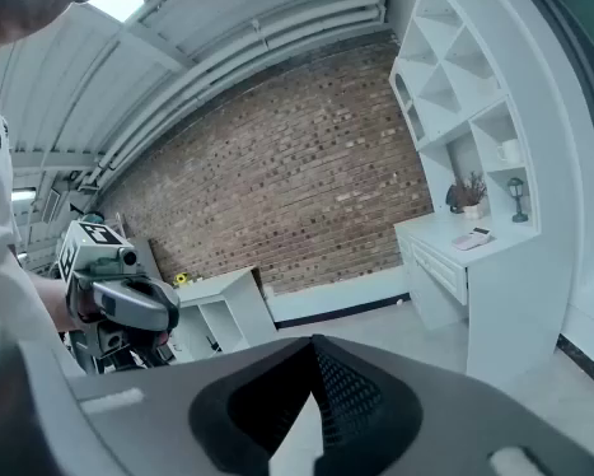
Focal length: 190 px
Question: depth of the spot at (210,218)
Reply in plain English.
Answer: Measured from the camera, the spot at (210,218) is 6.5 ft away.

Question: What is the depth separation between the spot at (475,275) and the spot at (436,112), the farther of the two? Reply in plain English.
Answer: Relative to the spot at (475,275), the spot at (436,112) is further back by 1.6 ft.

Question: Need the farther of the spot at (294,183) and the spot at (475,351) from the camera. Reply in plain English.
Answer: In terms of distance to the camera, between the spot at (294,183) and the spot at (475,351) the larger belongs to the spot at (294,183).

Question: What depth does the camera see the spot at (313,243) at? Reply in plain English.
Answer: Looking through the camera, the spot at (313,243) is about 5.8 ft away.

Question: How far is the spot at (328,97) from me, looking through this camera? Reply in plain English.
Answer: Judging by eye, the spot at (328,97) is 4.9 ft from the camera.

